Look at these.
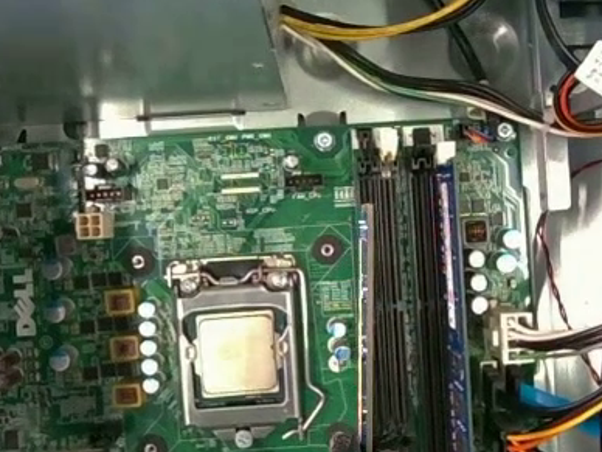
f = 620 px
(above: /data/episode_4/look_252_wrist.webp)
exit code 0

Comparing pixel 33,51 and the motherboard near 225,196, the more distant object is the motherboard near 225,196.
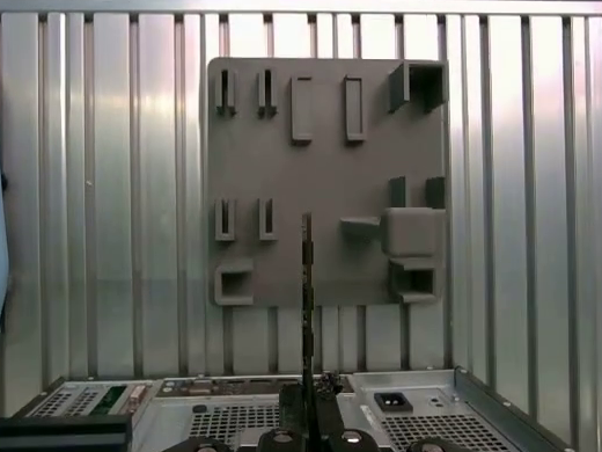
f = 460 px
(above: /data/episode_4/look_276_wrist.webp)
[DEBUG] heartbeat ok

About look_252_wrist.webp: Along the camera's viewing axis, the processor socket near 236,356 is 24.2 centimeters out.
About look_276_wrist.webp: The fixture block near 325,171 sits 40.4 centimeters from the camera.
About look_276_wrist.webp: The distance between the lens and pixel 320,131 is 40.3 centimeters.
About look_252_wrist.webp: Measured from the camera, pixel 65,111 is 23.2 centimeters away.
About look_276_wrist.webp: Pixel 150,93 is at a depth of 39.4 centimeters.
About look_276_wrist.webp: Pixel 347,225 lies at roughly 38.7 centimeters from the camera.
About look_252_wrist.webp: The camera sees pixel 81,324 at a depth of 24.8 centimeters.
